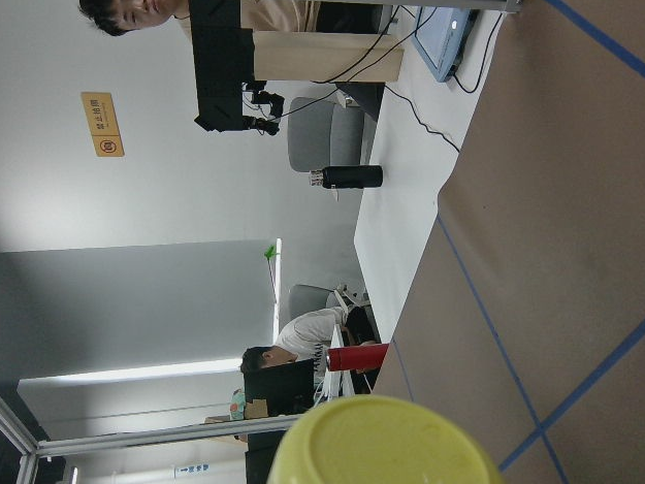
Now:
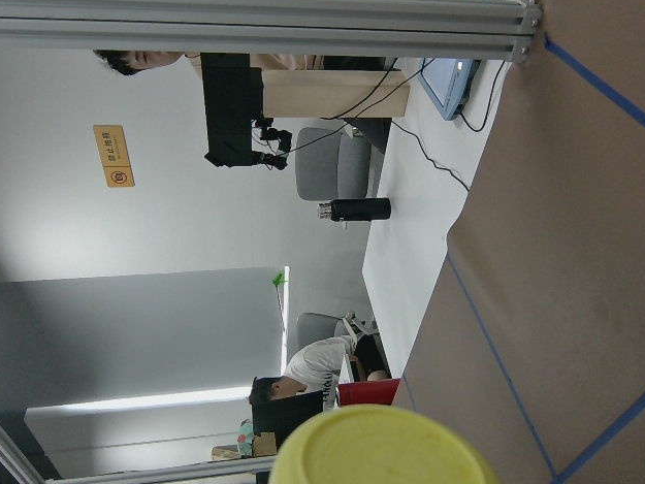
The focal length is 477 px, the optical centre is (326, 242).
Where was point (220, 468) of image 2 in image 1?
[212, 429]
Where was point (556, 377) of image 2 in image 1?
[542, 328]
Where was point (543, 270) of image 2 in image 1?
[532, 224]
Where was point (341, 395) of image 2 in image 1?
[331, 360]
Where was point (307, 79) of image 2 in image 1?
[299, 42]
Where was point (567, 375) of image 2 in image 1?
[552, 325]
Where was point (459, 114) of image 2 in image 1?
[453, 75]
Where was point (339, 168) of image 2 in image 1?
[331, 139]
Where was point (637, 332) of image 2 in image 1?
[622, 279]
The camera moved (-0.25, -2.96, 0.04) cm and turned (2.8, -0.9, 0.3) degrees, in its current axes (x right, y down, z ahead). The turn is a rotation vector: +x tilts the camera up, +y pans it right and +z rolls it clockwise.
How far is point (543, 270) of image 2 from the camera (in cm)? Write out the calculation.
In image 1: (532, 224)
Lens distortion: small
Corrected for the turn = (532, 224) rotated by (-2.8, 0.9, -0.3) degrees = (541, 246)
Disparity in y = 246 - 270 = -24 px
Pixels from centre = 246 - 242 = 4 px
Depth = (focal length * move down - pixels from centre * move ahead) / disparity = (477 * (-2.96) - 4 * 0.04) / (-24) = (-1411.92 - 0.16) / (-24) = -1412.08 / (-24) = 58.8 cm
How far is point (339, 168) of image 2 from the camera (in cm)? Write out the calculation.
In image 1: (331, 139)
Lens distortion: small
Corrected for the turn = (331, 139) rotated by (-2.8, 0.9, -0.3) degrees = (338, 163)
Disparity in y = 163 - 168 = -5 px, too small to triangulate
Estimated depth ≈ 278.1 cm
